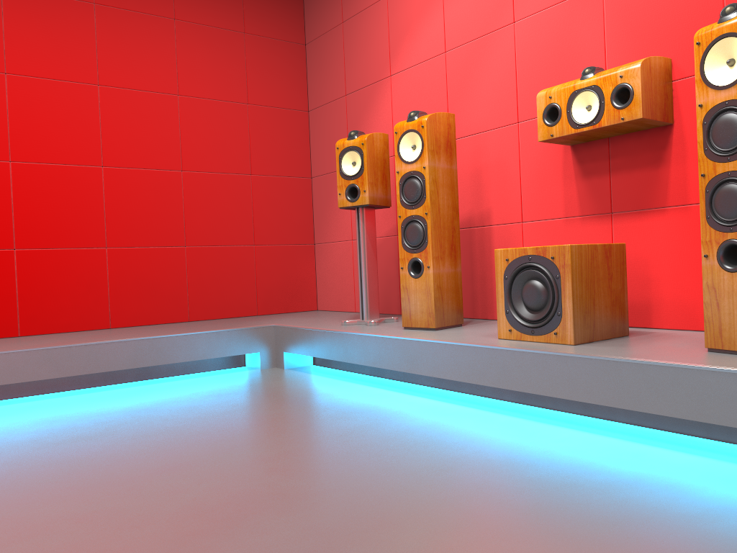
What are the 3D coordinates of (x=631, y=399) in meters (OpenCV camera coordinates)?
(0.78, 0.37, 1.90)

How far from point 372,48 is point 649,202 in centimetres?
221

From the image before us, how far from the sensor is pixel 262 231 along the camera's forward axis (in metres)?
4.57

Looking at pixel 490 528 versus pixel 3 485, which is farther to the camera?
pixel 3 485

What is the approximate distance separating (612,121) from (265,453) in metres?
1.82

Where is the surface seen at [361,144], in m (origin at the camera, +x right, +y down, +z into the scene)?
(-0.04, -0.70, 3.38)

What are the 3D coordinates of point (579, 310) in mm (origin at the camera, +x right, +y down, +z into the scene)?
(754, 122, 2286)

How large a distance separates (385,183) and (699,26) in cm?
165

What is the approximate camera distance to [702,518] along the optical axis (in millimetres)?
1346

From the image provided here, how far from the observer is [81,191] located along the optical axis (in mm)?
3856

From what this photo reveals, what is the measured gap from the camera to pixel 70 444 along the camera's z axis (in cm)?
218

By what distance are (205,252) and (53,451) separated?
2.33 metres

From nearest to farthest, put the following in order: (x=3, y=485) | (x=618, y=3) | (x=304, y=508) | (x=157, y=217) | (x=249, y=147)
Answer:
(x=304, y=508), (x=3, y=485), (x=618, y=3), (x=157, y=217), (x=249, y=147)

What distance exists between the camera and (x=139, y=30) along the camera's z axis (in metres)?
4.08

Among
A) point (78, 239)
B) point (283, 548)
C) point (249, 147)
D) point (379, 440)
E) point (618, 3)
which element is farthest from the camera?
point (249, 147)

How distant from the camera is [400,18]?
12.8ft

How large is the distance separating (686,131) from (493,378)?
1.25 meters

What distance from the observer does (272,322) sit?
12.8ft

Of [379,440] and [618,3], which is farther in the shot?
[618,3]

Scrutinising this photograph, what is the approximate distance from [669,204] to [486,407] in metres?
1.11

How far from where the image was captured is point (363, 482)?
166 cm

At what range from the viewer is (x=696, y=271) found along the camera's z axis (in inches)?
99.1

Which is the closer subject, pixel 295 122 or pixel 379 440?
pixel 379 440
